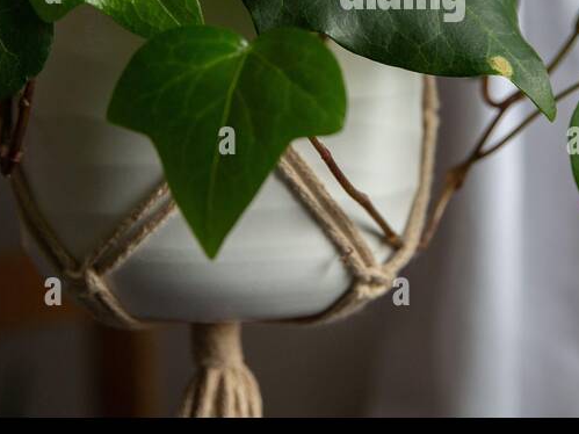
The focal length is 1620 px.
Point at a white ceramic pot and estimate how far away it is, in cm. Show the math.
Position in the image: (267, 229)
Opposite edges: (26, 140), (406, 216)
Size in the image = sqrt((406 - 26)^2 + (216 - 140)^2) = 388 px
Actual size ≈ 11.9 cm
Distance from the camera = focal length * actual size / size in the image = 1620 * 11.9 / 388 = 49.7 cm
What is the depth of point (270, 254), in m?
0.490
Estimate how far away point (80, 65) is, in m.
0.497
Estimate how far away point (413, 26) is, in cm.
45.1
